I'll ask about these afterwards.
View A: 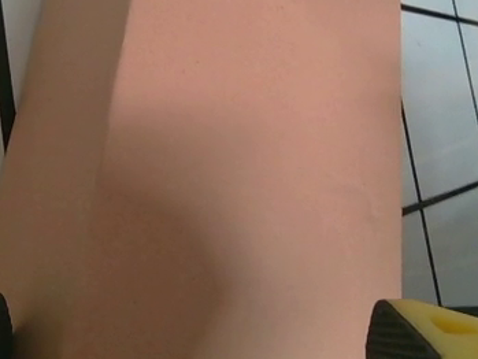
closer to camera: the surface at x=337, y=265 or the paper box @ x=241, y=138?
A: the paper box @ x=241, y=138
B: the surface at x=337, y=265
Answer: A
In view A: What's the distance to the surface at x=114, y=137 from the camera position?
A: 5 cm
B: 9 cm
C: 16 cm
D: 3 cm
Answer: B
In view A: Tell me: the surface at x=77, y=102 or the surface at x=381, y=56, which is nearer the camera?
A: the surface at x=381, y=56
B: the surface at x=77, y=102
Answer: B
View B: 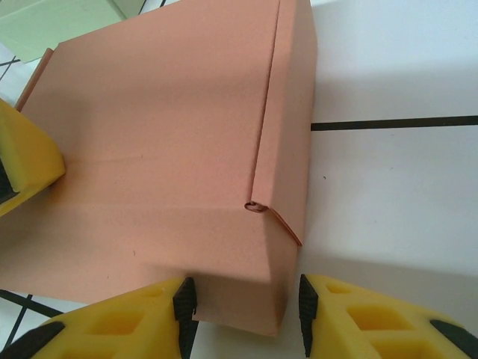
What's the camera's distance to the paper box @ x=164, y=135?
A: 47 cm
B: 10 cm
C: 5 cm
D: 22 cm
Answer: B
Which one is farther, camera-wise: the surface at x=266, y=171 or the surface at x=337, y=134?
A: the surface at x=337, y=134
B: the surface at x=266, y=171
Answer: A
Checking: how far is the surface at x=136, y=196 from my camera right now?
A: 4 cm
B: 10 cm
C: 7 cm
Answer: B
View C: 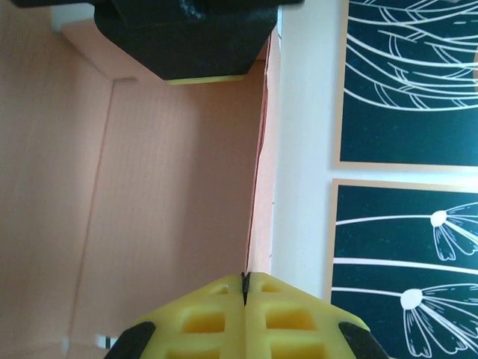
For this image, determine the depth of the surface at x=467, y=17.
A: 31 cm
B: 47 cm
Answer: B
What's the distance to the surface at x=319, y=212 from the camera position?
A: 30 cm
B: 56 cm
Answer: B
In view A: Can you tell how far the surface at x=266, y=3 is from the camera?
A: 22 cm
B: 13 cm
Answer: B
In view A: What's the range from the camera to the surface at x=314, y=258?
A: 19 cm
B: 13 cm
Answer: B
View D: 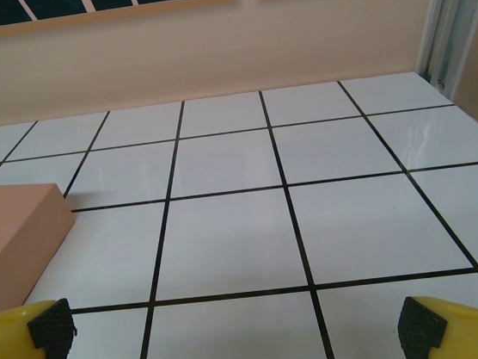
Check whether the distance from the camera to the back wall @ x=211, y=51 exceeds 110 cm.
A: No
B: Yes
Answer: A
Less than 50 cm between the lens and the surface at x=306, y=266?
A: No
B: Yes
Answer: B
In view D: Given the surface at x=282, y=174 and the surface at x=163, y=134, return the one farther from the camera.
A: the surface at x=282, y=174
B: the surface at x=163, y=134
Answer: B
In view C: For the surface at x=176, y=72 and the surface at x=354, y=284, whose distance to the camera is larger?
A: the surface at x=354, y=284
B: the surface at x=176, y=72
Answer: A
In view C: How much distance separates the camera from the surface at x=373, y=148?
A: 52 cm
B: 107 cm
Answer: A
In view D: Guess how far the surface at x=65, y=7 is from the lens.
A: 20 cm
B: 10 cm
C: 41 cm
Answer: C
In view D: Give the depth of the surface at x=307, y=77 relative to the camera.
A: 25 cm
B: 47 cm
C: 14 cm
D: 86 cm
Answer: B
